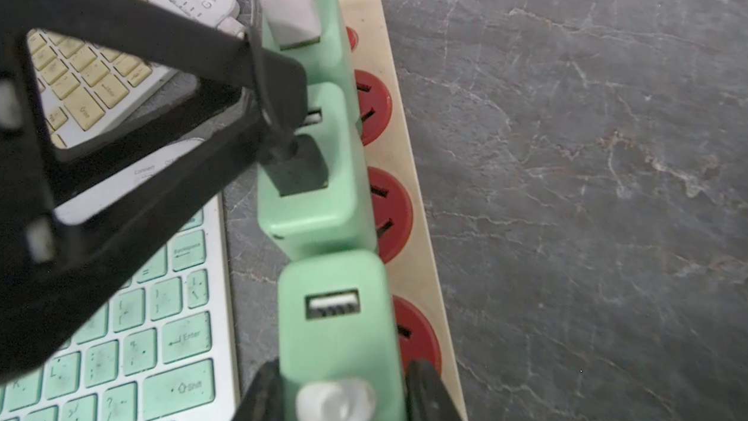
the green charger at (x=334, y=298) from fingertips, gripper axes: 0cm left, 2cm up, 0cm forward
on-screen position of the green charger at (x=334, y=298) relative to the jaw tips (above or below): above
